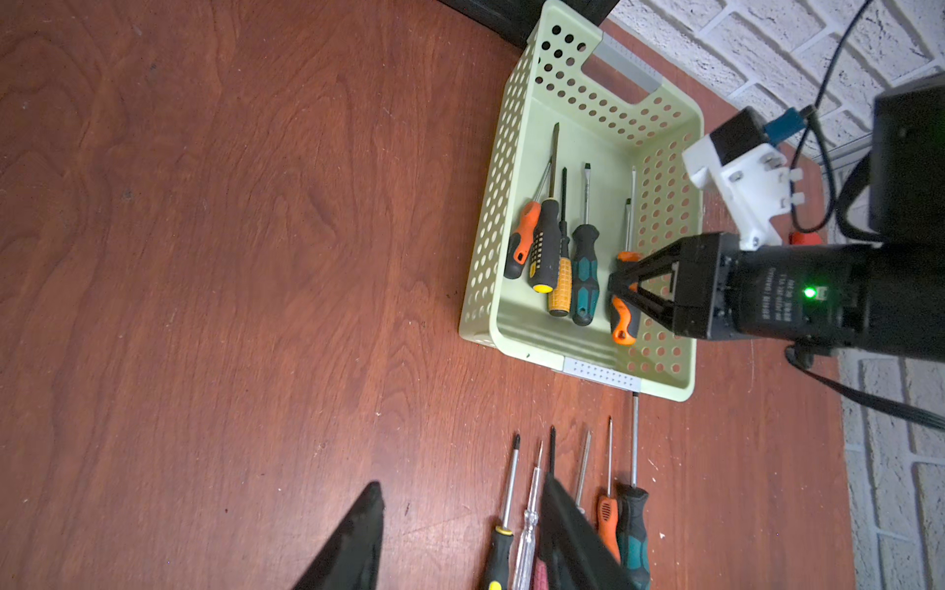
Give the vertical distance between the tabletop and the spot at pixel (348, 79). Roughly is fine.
Its height is 0.00 m.
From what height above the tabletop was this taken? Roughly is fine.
It's 0.29 m up.
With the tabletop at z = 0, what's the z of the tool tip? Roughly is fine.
The drop is 0.19 m.
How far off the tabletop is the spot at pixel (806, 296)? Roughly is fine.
It's 0.18 m up.
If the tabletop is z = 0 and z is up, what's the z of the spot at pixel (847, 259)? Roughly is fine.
It's 0.20 m up.
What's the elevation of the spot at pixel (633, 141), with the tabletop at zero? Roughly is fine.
Its height is 0.02 m.
